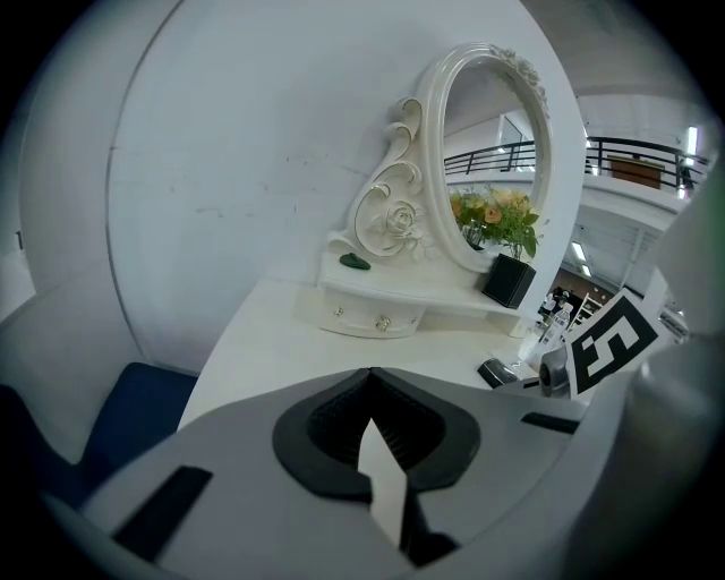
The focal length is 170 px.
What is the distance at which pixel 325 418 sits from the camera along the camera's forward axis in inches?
2.46

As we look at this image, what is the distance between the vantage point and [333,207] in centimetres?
31.5

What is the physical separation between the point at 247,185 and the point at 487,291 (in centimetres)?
61.0

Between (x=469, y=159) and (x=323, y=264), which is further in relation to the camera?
(x=469, y=159)

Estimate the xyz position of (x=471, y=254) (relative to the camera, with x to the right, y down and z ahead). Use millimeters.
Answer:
(264, -82, 375)

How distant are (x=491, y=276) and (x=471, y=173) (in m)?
5.30

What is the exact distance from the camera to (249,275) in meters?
0.33

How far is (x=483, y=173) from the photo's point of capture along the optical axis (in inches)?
138.21

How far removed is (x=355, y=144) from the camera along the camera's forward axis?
0.889 ft

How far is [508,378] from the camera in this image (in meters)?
0.22

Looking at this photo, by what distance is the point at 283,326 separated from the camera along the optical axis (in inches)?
9.18

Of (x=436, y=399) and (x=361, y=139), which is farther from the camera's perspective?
(x=361, y=139)

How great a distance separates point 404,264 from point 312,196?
23.4cm

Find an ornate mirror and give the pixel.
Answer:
(497, 158)

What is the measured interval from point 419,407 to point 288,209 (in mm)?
352

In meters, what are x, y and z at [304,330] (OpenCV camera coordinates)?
(-0.088, 0.063, 0.241)

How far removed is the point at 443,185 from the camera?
0.29 metres

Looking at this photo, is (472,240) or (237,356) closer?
(237,356)
